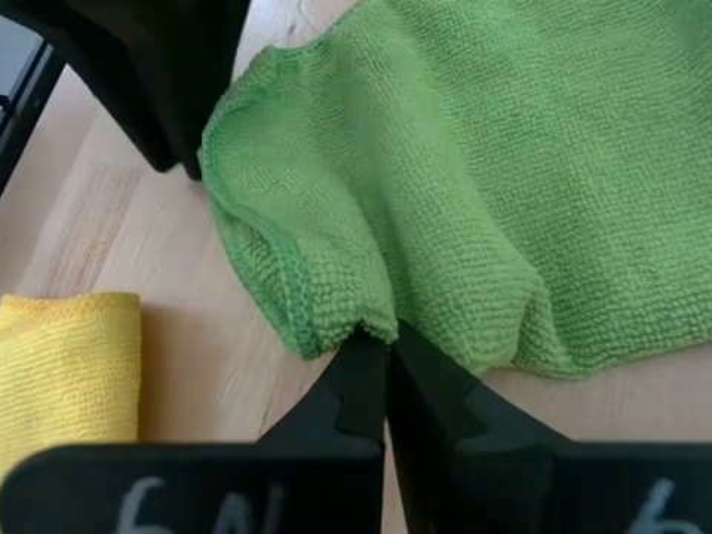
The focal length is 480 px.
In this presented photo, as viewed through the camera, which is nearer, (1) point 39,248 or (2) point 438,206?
(2) point 438,206

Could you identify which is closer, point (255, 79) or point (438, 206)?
point (438, 206)

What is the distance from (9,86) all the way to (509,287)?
0.968 ft

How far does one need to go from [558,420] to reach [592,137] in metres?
0.073

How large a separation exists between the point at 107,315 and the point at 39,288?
7.8cm

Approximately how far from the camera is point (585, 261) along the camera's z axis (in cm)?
11.7

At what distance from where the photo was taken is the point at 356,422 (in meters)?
0.062

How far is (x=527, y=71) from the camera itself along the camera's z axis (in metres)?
0.139

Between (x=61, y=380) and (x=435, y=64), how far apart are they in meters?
0.148

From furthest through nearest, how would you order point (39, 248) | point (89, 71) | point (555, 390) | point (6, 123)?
point (6, 123)
point (39, 248)
point (89, 71)
point (555, 390)

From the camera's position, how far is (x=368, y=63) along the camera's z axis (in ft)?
0.481

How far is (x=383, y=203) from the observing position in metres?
0.130

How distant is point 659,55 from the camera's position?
0.130m

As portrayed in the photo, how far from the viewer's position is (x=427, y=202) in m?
0.121

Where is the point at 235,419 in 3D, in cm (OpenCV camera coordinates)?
(-3.6, 4.6, 14.3)

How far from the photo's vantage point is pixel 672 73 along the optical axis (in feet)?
0.418

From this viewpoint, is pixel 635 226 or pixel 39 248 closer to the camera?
pixel 635 226

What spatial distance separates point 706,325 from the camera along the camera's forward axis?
0.345 feet

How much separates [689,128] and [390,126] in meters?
0.075

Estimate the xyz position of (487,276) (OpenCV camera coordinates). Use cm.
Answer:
(2.9, 0.2, 10.9)

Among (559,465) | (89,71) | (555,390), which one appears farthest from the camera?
(89,71)

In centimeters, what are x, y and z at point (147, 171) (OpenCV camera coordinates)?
(-8.7, -4.0, 19.8)

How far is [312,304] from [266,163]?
0.202 feet
